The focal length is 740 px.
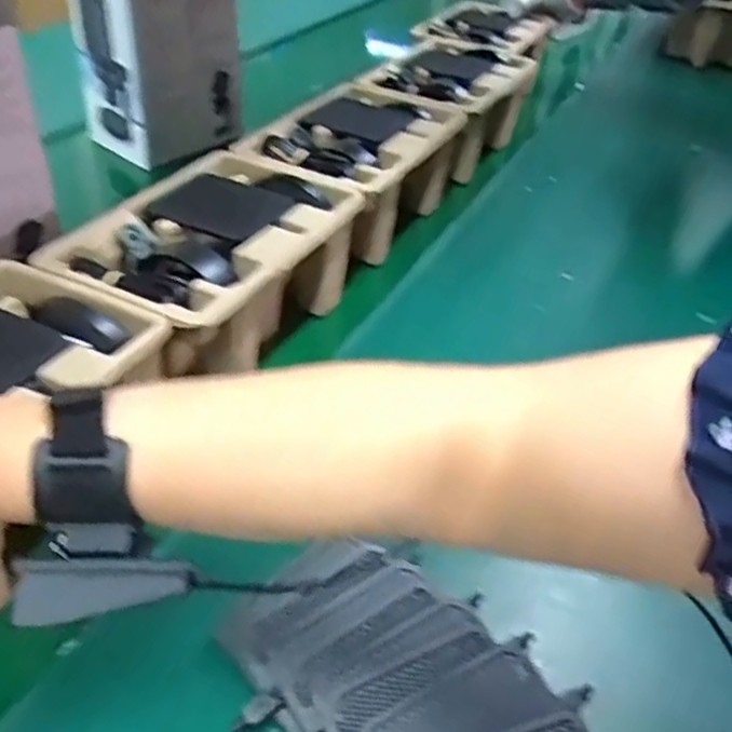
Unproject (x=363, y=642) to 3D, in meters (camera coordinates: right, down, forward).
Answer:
(-0.001, 0.146, 0.390)

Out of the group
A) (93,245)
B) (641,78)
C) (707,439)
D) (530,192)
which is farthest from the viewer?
(641,78)

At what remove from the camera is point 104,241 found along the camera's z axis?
1.763ft

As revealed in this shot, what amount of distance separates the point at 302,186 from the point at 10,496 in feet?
1.330

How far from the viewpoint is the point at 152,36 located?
33.01 inches

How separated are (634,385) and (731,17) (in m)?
1.216

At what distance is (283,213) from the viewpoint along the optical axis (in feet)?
1.903

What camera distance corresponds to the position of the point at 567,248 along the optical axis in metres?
0.931

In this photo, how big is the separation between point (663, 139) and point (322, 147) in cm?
56.8

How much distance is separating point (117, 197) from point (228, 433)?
28.58 inches

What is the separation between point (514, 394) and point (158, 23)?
74.8 cm

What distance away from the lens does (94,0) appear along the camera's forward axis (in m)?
0.802

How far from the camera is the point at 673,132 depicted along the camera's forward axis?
102.3 cm

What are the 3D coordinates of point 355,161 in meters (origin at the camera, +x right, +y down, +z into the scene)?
(-0.009, -0.187, 0.678)

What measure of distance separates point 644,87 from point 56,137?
0.815 metres

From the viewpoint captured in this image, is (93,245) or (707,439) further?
(93,245)

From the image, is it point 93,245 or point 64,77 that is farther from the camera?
point 64,77

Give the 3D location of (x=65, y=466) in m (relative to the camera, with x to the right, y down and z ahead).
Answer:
(-0.113, 0.038, 0.278)

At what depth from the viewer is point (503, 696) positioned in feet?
1.232

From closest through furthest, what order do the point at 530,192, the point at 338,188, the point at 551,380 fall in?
the point at 551,380, the point at 338,188, the point at 530,192

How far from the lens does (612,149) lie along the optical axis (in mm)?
1072

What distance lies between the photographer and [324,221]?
0.577m

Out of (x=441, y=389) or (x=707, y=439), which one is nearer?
(x=707, y=439)
